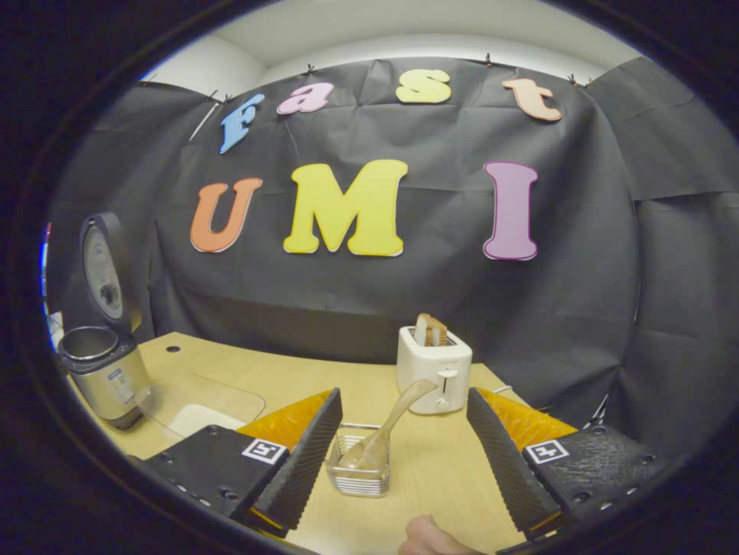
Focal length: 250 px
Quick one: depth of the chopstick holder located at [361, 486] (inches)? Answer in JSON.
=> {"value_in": 7.5}
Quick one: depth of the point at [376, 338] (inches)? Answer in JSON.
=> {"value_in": 26.7}
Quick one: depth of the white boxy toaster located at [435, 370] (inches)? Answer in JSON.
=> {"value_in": 16.0}
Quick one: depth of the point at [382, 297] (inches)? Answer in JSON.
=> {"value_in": 26.4}
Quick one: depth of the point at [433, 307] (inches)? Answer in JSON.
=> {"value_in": 25.6}
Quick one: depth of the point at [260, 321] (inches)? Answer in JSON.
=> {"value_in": 29.2}
